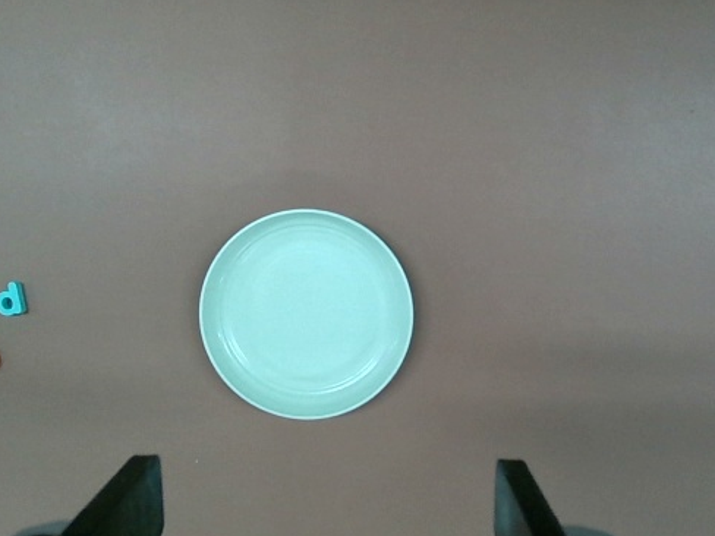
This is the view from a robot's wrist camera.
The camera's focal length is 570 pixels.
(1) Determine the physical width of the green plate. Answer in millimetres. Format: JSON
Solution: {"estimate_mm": 198}
